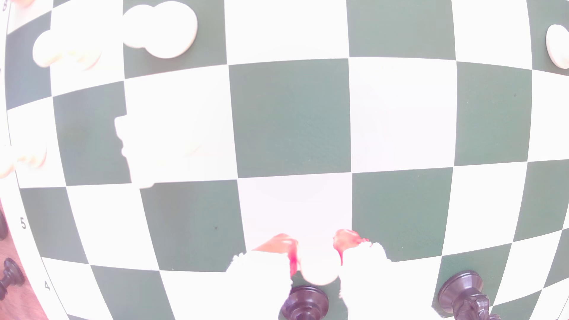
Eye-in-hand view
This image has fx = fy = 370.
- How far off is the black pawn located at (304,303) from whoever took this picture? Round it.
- About 13 centimetres
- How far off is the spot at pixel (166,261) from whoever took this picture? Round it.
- About 13 centimetres
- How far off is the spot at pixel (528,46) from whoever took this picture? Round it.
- About 11 centimetres
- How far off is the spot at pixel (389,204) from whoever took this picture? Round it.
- About 12 centimetres
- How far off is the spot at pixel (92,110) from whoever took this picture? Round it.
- About 11 centimetres
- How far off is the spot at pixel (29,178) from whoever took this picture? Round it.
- About 12 centimetres
